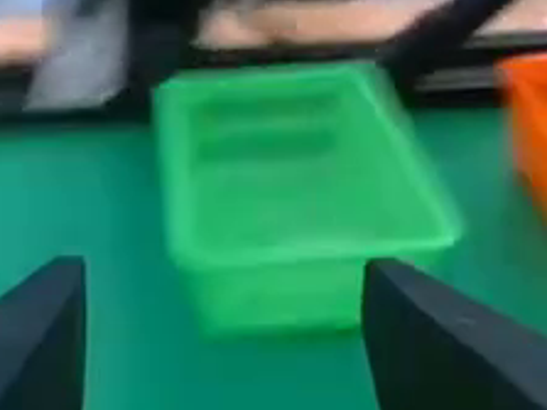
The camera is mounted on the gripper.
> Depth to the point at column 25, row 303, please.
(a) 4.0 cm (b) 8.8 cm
(b)
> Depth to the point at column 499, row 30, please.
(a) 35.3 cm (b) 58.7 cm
(b)
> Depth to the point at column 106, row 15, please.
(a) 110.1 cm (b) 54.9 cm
(b)
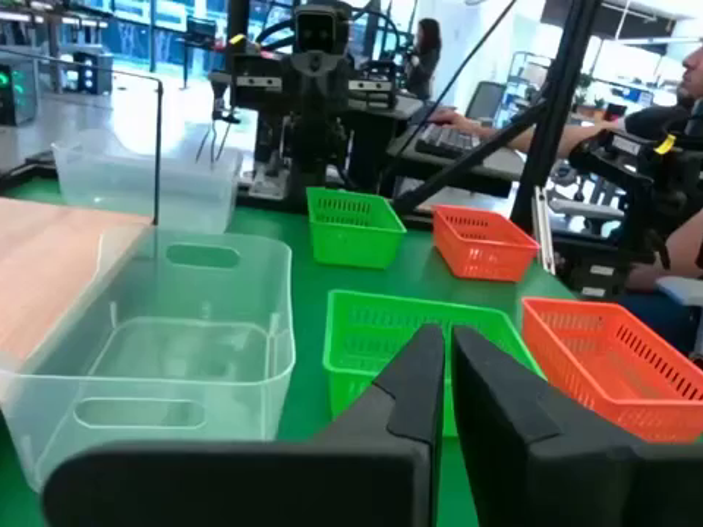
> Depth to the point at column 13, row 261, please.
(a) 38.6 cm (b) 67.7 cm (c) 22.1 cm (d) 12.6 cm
(a)
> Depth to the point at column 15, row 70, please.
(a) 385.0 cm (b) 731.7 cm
(a)
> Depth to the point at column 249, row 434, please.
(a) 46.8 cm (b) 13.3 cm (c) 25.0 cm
(c)
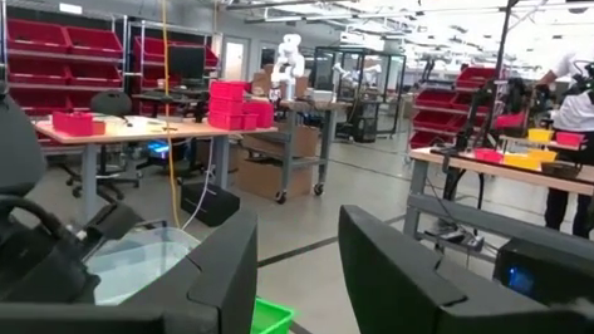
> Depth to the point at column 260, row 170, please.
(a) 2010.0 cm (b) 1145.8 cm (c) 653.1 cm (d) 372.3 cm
(d)
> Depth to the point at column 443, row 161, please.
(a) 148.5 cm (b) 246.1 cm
(b)
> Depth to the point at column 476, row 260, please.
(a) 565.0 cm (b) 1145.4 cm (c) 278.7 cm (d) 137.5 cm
(c)
